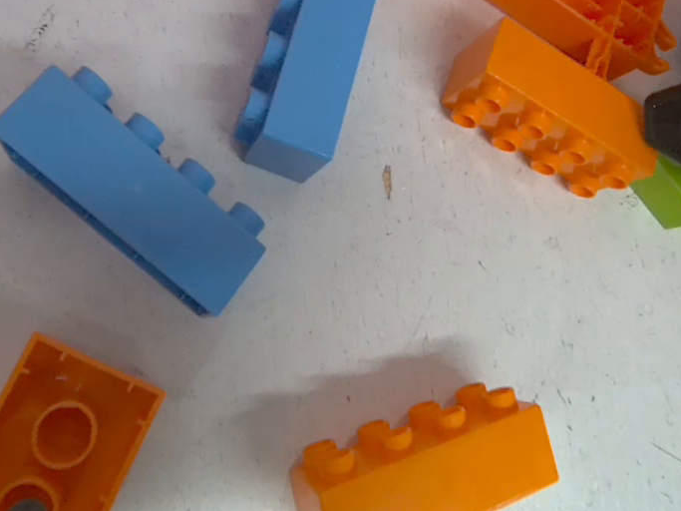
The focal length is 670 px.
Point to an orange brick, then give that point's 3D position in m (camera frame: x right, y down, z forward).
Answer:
[426, 483], at (0.022, 0.051, 0.173)

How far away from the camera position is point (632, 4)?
216mm

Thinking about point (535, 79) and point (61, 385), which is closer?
point (61, 385)

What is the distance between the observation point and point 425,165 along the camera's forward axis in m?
0.215

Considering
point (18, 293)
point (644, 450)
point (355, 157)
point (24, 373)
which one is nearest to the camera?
point (24, 373)

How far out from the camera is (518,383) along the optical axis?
21.8 cm

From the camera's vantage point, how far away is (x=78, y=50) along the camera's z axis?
18.6 cm

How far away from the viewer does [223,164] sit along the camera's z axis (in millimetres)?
196

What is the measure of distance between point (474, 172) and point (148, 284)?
107 millimetres

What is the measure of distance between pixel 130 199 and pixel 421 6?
0.118 m

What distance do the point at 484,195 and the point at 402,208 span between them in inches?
1.18

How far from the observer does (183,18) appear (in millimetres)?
195

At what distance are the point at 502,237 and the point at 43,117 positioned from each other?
14.0 centimetres

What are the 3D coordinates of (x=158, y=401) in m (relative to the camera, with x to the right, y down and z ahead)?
(-0.041, 0.030, 0.164)

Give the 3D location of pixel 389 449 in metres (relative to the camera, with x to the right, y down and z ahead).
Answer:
(0.013, 0.044, 0.178)

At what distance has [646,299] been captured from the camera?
9.28 inches

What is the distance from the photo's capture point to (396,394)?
206 mm

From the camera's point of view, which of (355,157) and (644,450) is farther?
(644,450)
